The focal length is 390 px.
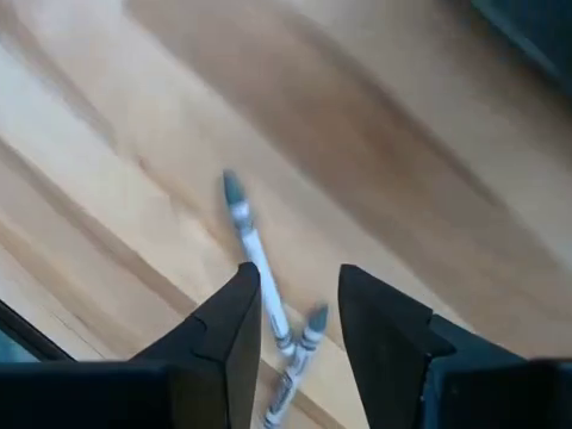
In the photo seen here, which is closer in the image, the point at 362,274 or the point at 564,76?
the point at 362,274

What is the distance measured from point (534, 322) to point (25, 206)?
9.54 inches

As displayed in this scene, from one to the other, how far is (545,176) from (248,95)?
0.368 ft

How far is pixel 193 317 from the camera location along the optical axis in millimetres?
72

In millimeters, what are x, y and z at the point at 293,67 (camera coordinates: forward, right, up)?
(142, 3, 54)

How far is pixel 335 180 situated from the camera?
15.6cm

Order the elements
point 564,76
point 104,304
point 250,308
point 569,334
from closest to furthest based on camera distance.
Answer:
point 250,308, point 564,76, point 569,334, point 104,304

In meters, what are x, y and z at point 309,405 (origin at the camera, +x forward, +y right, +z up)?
(0.206, 0.012, -0.102)

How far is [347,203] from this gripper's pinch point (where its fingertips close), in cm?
5.8

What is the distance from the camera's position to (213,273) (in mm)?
184

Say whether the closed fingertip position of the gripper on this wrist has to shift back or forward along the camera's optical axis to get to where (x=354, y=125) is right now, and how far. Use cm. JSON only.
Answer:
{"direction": "forward", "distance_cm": 3.7}

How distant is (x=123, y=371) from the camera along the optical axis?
0.034 m

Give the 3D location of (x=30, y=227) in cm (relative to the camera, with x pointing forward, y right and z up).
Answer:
(19.4, -13.4, -0.7)

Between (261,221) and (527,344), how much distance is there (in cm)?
12.6

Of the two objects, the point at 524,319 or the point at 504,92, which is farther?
the point at 524,319

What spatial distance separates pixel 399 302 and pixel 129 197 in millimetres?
138

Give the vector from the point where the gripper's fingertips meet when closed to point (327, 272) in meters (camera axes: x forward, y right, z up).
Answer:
(0.063, 0.012, -0.007)

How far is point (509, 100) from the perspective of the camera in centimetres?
13.4

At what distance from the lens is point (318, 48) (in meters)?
0.138

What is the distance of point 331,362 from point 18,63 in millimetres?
199

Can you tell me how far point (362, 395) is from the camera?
0.088 meters

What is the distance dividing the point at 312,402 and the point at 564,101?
0.174 meters

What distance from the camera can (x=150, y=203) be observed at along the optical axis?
0.576ft

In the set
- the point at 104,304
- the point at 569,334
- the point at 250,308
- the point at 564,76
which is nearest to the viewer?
the point at 250,308

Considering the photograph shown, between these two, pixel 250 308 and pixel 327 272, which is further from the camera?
pixel 327 272

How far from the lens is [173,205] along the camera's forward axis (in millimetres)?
174

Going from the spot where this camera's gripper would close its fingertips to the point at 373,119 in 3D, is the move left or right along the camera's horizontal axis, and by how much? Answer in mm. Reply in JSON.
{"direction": "right", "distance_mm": 27}
